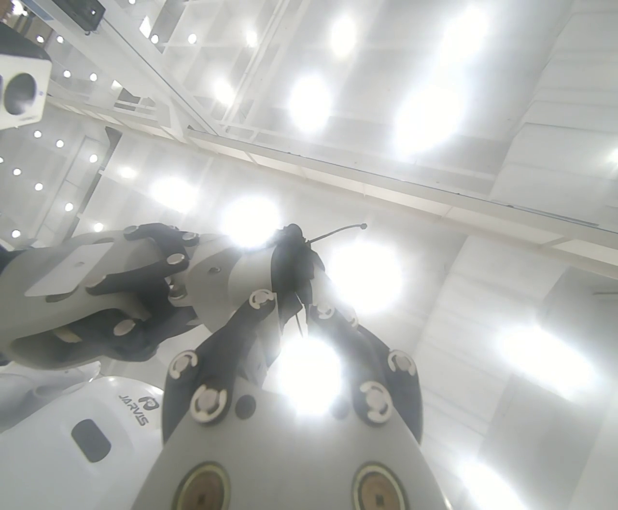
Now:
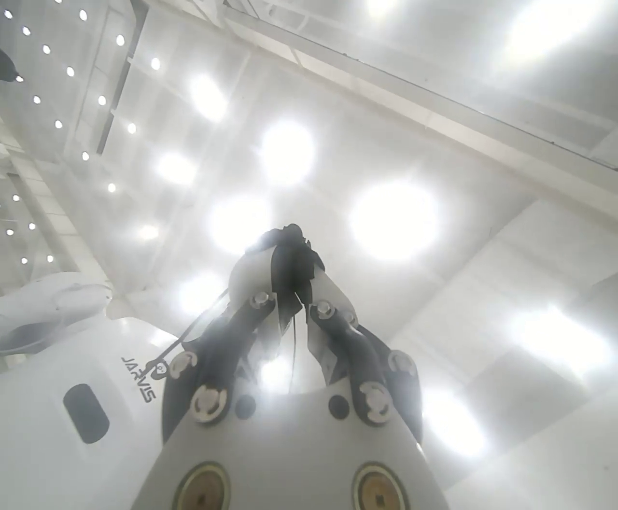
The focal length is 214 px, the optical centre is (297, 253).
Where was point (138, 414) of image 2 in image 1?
[135, 435]
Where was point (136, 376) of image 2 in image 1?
[131, 408]
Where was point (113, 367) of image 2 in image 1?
[112, 402]
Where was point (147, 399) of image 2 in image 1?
[142, 423]
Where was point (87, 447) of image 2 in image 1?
[92, 466]
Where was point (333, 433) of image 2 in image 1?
moved
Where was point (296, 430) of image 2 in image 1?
moved
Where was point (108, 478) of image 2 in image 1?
[112, 487]
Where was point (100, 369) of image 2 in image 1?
[100, 406]
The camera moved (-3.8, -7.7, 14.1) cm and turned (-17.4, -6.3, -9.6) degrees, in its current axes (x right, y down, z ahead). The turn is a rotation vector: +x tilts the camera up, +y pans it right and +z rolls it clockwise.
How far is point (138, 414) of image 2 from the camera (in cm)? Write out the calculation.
In image 1: (135, 435)
Lens distortion: small
Without the rotation = (135, 435) rotated by (17.4, 6.3, 9.6) degrees = (173, 316)
Disparity in y = 316 - 414 = -98 px
Pixels from centre = 316 - 253 = 63 px
Depth = (focal length · move down - pixels from centre · move ahead) / disparity = (214 · (-7.7) - 63 · 14.1) / (-98) = (-1647.8 - 888.3) / (-98) = -2536.1 / (-98) = 25.9 cm
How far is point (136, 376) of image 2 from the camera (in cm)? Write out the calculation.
In image 1: (131, 408)
Lens distortion: small
Without the rotation = (131, 408) rotated by (17.4, 6.3, 9.6) degrees = (170, 297)
Disparity in y = 297 - 376 = -79 px
Pixels from centre = 297 - 253 = 44 px
Depth = (focal length · move down - pixels from centre · move ahead) / disparity = (214 · (-7.7) - 44 · 14.1) / (-79) = (-1647.8 - 620.4) / (-79) = -2268.2 / (-79) = 28.7 cm
